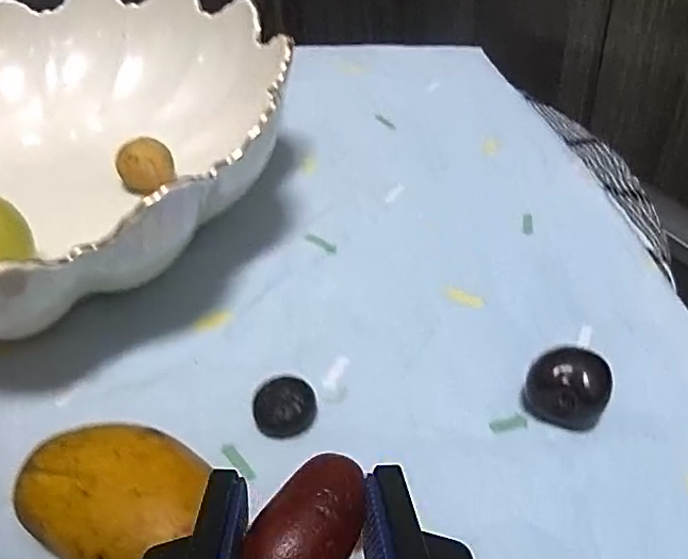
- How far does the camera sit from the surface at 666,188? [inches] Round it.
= 16
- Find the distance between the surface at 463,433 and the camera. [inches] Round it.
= 8
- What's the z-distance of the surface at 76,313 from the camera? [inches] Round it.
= 10
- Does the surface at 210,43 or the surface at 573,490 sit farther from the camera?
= surface at 210,43
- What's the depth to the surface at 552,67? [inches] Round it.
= 17
